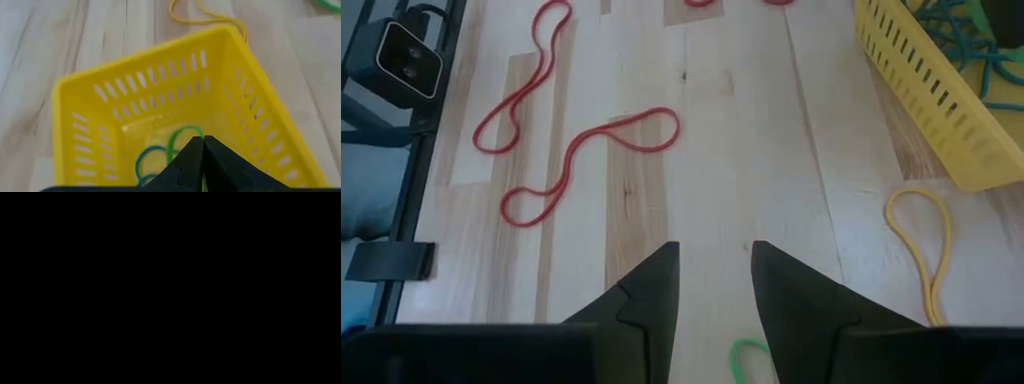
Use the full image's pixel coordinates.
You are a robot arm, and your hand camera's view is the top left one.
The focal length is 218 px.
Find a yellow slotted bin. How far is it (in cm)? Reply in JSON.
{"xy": [103, 100], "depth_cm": 14.4}
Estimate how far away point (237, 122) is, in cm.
14.8
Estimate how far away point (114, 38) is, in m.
0.217
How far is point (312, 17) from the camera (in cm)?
19.5
